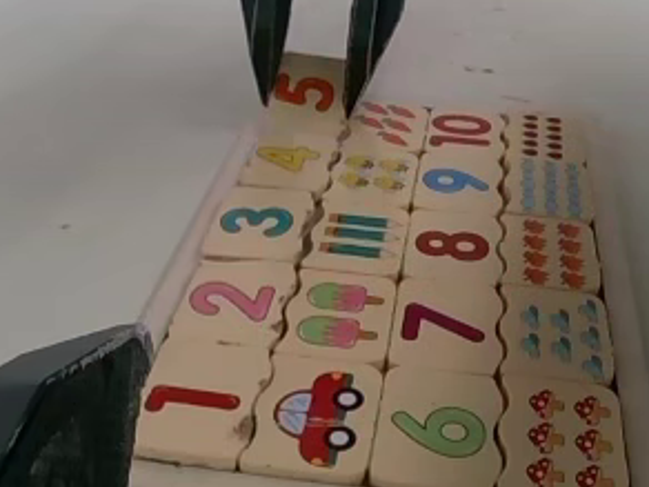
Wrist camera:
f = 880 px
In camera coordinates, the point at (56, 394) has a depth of 76 mm.
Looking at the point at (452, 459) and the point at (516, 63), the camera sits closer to the point at (452, 459).
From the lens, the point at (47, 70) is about 359 mm away.
